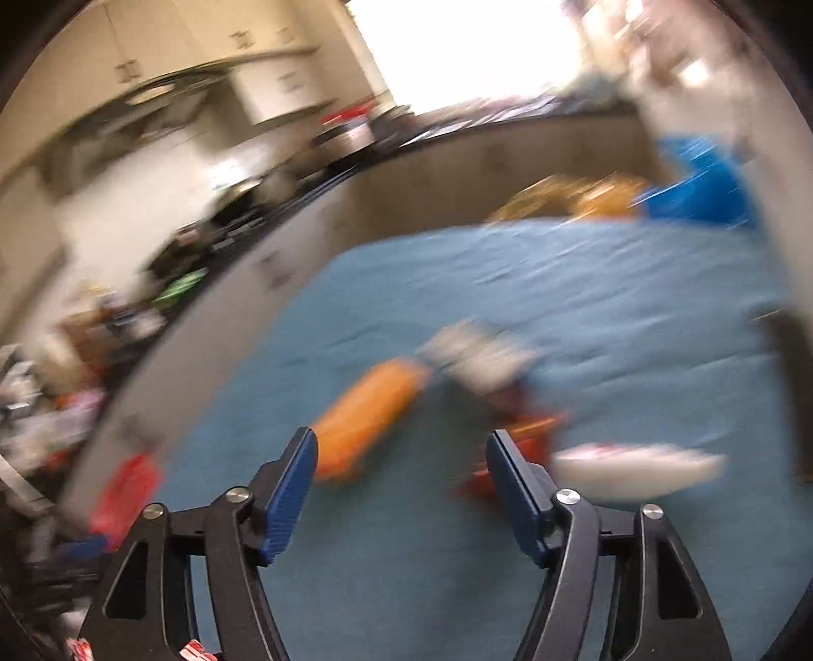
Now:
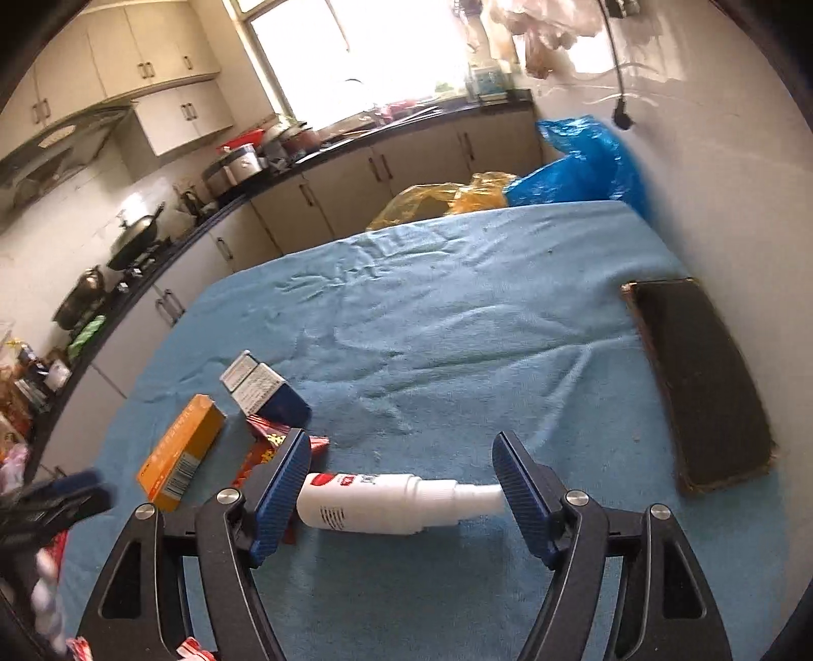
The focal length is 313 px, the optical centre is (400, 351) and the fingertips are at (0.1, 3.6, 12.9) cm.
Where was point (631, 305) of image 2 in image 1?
[770, 333]
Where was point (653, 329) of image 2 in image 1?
[787, 356]
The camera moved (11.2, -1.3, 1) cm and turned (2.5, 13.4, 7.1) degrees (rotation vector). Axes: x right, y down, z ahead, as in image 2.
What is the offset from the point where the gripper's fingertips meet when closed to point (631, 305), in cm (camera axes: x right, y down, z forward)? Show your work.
Match in image 1: (770, 333)
Lens distortion: too large to triangulate
Depth by eye ≈ 17.8 cm
Right of the camera ≈ 16.6 cm
Down from the camera ≈ -3.3 cm
Offset = (right, down, depth) - fingertips = (16.6, -3.3, 17.8) - (0.1, 3.6, 12.9) = (16.5, -6.9, 4.9) cm
Would the fingertips close on that exact spot? no
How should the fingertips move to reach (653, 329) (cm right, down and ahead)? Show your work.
Match in image 1: (787, 356)
Lens distortion: too large to triangulate
Depth by eye ≈ 15.9 cm
Right of the camera ≈ 17.0 cm
Down from the camera ≈ -1.4 cm
Offset = (right, down, depth) - fingertips = (17.0, -1.4, 15.9) - (0.1, 3.6, 12.9) = (16.9, -5.0, 3.0) cm
Would the fingertips close on that exact spot? no
